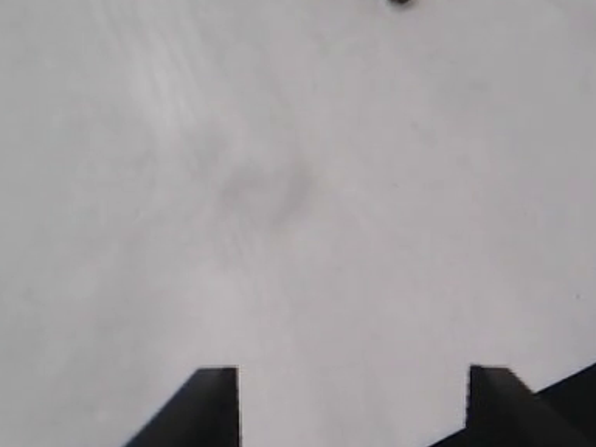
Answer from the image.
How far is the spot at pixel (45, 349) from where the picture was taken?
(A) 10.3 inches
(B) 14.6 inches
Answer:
B
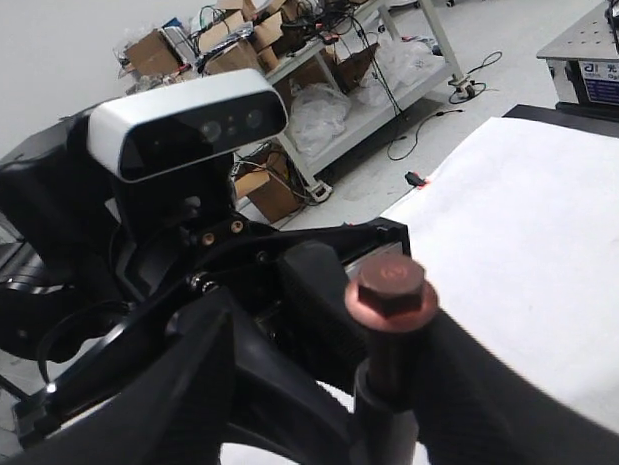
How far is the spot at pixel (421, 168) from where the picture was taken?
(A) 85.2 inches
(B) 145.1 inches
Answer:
A
